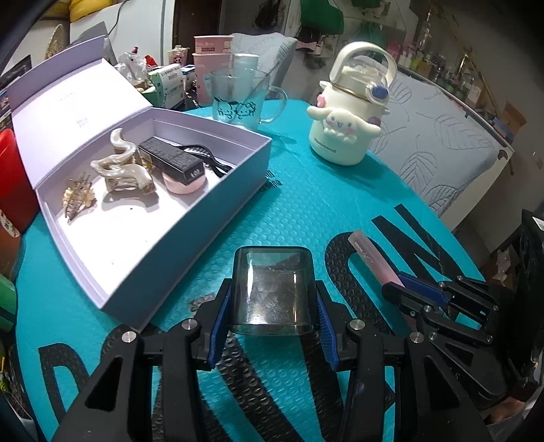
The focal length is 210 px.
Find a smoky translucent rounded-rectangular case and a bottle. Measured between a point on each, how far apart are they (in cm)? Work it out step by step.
Smoky translucent rounded-rectangular case: pixel (272, 289), depth ≈ 9.5 cm
Bottle: pixel (346, 129), depth ≈ 23.1 cm
Difference across the image ≈ 18.3 cm
Depth difference = 23.1 − 9.5 = 13.6 cm
Straight-line distance = √(difference across the image² + depth difference²) = √(18.3² + 13.6²) = 22.8 cm
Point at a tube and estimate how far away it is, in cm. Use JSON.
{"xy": [374, 261], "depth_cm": 17.0}
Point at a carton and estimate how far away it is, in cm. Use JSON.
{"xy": [174, 157], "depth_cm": 19.1}
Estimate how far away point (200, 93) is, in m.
0.379
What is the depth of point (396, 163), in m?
0.400
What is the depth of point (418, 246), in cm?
22.7
